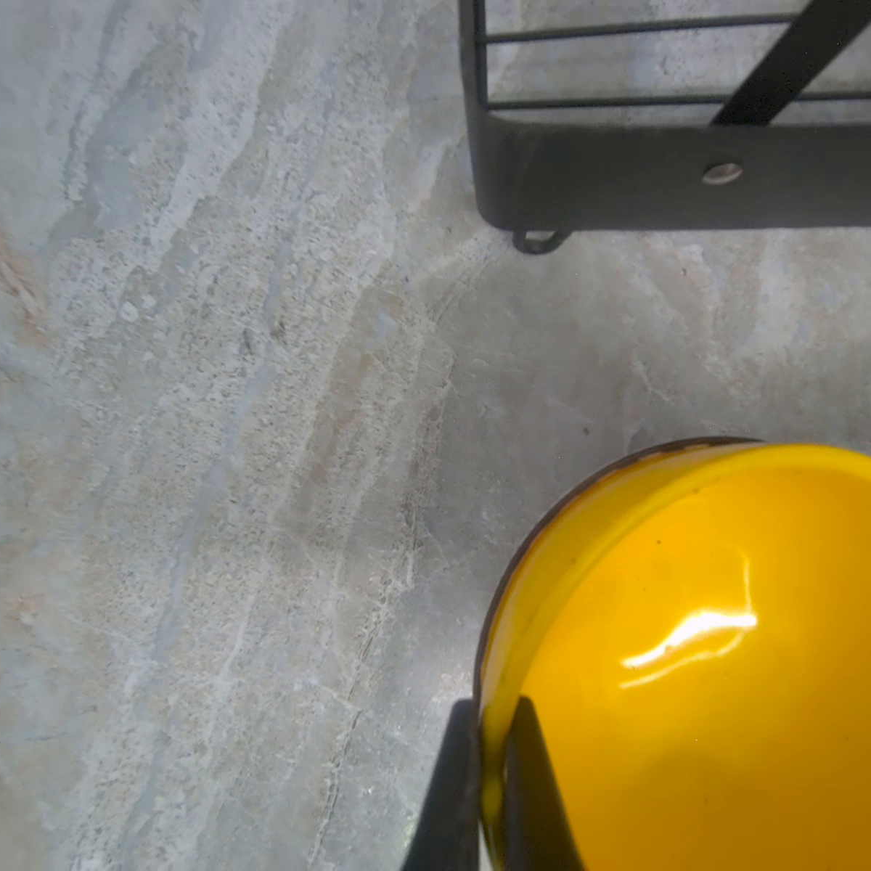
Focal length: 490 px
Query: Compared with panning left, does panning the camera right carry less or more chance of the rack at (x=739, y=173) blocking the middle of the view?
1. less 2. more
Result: 2. more
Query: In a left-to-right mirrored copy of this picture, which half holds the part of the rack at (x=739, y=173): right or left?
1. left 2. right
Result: 1. left
